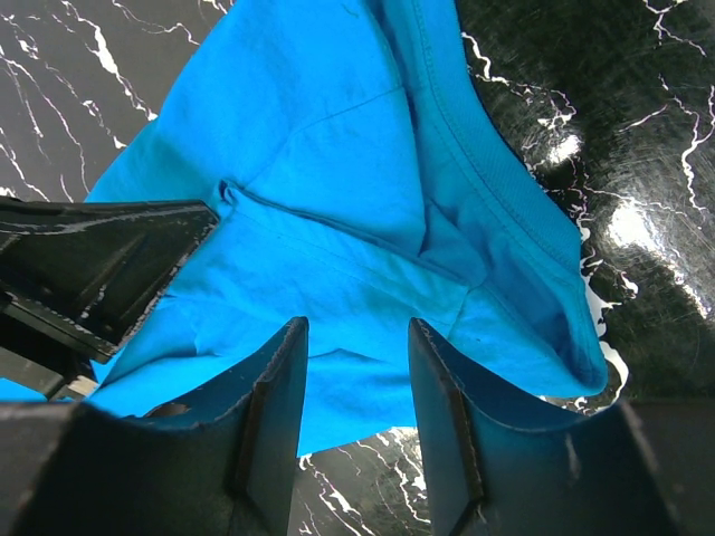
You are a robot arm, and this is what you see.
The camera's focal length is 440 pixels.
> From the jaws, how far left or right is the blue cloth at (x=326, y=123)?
14 mm to the left
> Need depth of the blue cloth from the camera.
195 mm
